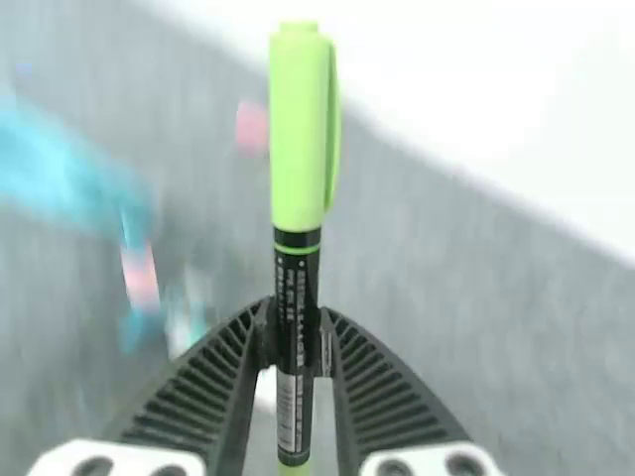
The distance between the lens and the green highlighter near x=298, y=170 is 98 millimeters.
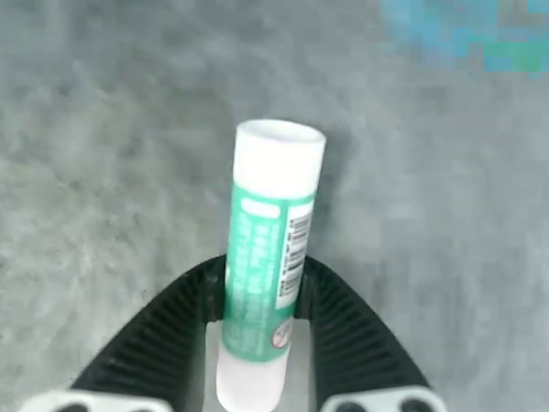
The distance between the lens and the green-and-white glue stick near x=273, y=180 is 96 millimeters.
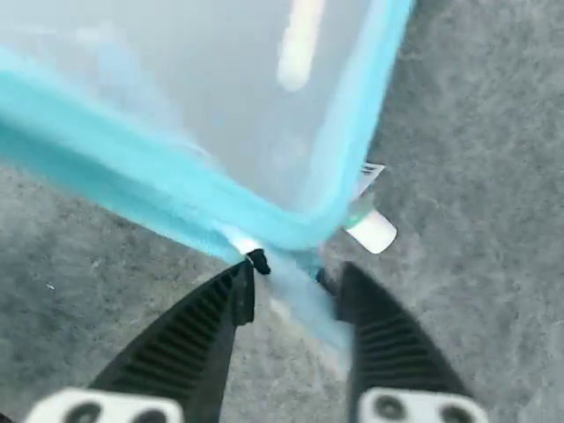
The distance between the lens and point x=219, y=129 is 219 millimeters.
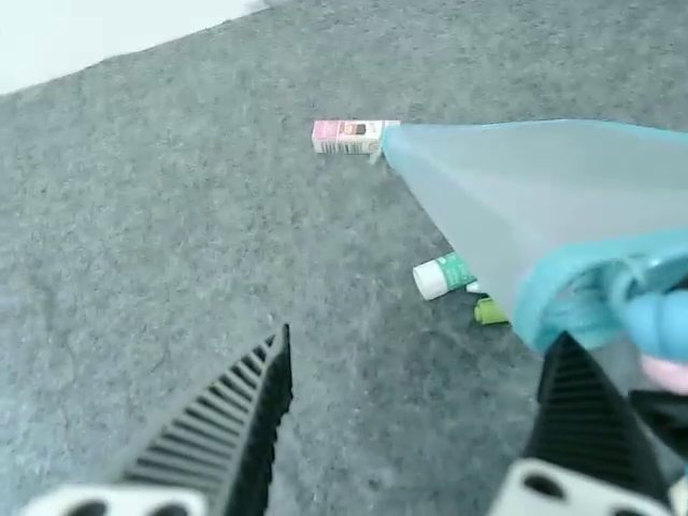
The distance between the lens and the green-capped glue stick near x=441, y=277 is 257 millimeters.
